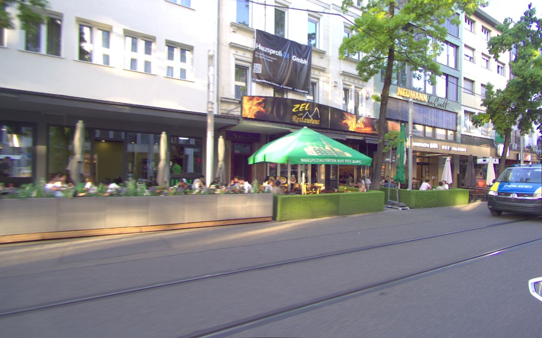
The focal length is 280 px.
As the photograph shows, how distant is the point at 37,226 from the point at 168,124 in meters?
7.32

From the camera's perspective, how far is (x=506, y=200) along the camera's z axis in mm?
10229

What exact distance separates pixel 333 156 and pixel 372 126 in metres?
7.34

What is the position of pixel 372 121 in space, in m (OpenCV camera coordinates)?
(5.87, -2.79, 16.37)

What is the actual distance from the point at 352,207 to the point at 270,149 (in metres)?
4.00

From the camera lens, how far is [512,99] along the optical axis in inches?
718

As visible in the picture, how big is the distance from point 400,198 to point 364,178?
16.4 ft

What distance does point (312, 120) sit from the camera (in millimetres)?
14104

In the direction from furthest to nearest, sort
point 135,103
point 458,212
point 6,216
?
point 135,103
point 458,212
point 6,216

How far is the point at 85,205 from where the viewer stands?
6.64 meters

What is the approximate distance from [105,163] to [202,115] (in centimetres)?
936

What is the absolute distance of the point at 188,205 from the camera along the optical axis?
25.7ft

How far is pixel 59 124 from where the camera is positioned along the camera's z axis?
35.0 feet

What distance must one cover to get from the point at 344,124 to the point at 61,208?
42.4 feet

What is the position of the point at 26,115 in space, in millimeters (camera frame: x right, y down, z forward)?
(-9007, -1941, 10173)

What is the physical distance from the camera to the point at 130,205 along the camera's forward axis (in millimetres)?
7101

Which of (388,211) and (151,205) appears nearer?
(151,205)

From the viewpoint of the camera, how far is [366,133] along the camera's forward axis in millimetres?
16098

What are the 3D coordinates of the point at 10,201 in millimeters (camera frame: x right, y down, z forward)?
(-5666, 633, 5989)

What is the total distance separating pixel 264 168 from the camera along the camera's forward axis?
1539cm

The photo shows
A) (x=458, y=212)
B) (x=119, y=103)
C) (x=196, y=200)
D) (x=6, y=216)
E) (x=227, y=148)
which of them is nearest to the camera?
(x=6, y=216)

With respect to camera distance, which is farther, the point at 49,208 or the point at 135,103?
the point at 135,103

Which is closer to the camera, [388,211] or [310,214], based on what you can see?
[310,214]
